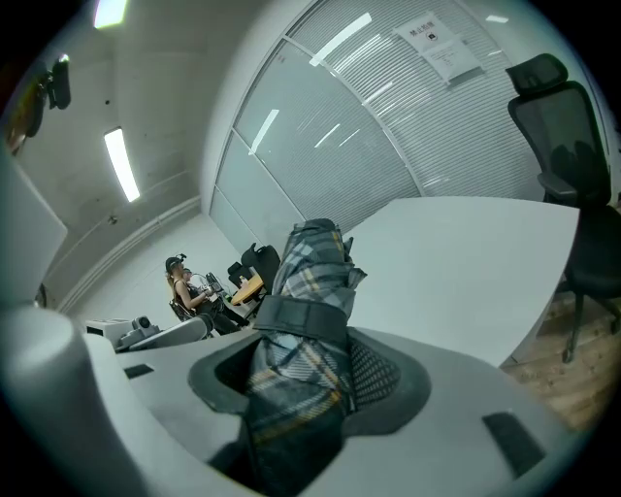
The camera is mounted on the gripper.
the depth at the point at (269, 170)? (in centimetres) 134.2 cm.
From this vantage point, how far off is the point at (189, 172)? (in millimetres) 2035 mm.
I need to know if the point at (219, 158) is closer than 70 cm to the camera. No.
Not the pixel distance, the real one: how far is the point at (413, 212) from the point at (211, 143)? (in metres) 2.317 m.
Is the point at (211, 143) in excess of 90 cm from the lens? Yes.
